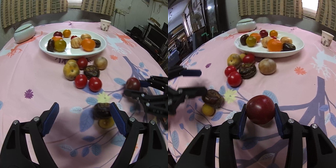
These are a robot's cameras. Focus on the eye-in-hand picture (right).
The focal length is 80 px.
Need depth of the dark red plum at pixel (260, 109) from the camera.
9.4 cm.

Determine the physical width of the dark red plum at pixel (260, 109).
3.9 cm.

